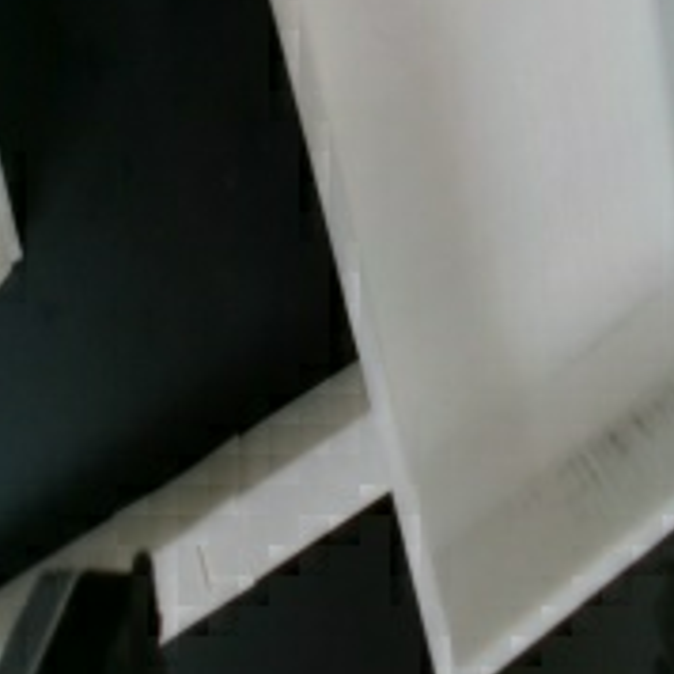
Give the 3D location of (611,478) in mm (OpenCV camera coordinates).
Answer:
(66, 19, 143)

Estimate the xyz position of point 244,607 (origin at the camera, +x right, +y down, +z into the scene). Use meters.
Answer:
(-0.039, 0.064, 0.258)

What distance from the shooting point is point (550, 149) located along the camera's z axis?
0.14 metres

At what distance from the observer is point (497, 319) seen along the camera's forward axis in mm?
143

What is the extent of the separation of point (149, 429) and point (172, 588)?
39mm

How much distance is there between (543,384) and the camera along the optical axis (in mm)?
147

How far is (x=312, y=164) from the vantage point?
226mm

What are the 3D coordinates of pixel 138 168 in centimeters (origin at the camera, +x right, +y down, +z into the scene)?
(-7.2, -3.4, 21.9)

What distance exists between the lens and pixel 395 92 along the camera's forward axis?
0.13 m

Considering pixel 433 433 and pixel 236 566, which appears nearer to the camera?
pixel 433 433

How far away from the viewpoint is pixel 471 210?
137 mm

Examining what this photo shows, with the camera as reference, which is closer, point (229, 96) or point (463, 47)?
point (463, 47)

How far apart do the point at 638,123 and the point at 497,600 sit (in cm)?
7.2

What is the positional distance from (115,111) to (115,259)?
30mm

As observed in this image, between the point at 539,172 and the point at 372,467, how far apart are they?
100 mm

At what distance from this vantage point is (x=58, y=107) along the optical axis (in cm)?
21.2

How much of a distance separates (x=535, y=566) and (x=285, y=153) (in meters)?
0.13

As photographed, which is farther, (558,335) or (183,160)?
(183,160)

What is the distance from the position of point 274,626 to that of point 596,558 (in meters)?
0.16

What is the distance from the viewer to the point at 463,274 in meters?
0.14

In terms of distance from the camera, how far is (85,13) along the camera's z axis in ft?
0.68
